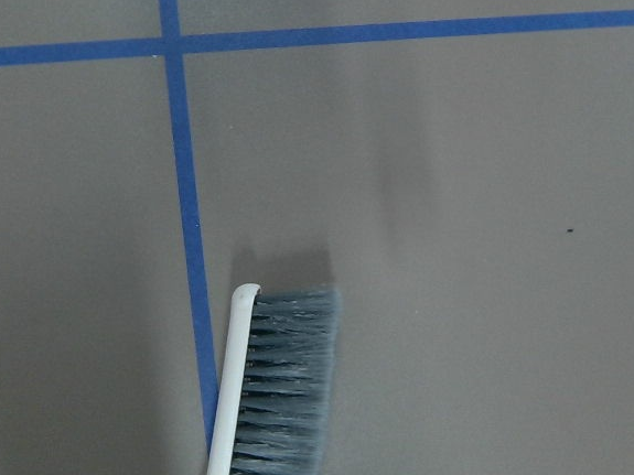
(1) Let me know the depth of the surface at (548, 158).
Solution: 12.3in.
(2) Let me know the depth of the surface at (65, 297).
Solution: 11.2in.
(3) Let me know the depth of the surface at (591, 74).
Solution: 12.4in.
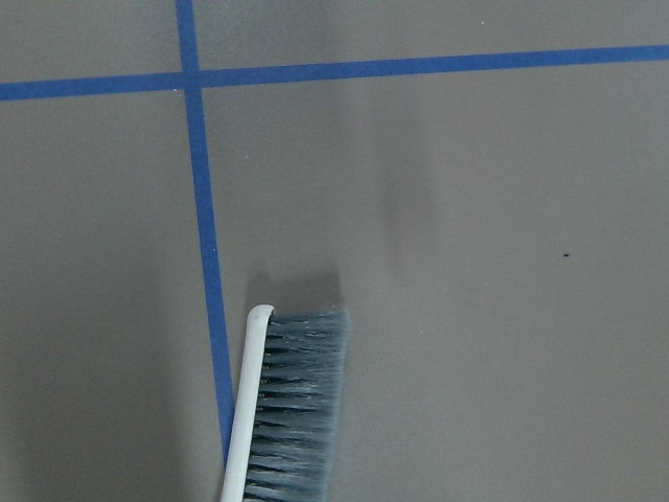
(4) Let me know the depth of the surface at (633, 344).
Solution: 12.9in.
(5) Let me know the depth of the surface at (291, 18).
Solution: 11.7in.
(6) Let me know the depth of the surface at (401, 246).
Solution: 12.1in.
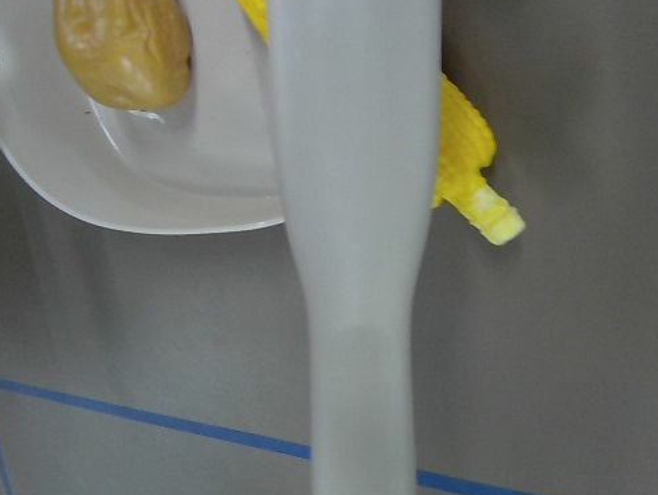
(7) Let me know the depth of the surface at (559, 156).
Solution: 10.5in.
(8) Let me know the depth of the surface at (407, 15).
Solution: 4.1in.
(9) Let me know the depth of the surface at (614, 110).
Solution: 9.8in.
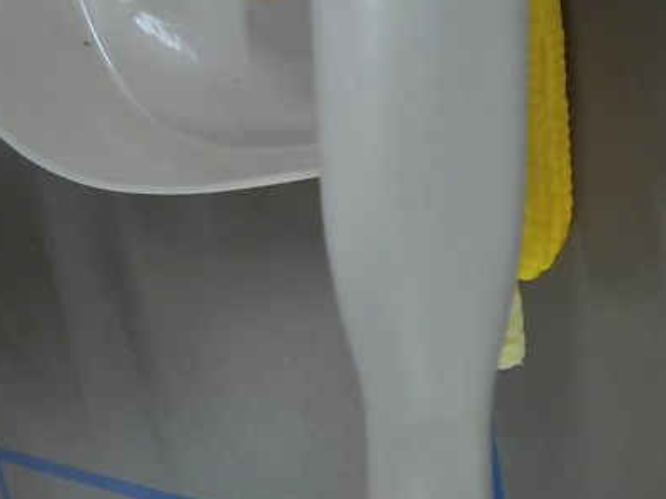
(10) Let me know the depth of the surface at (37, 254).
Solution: 17.6in.
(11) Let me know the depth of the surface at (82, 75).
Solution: 12.9in.
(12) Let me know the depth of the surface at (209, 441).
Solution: 15.5in.
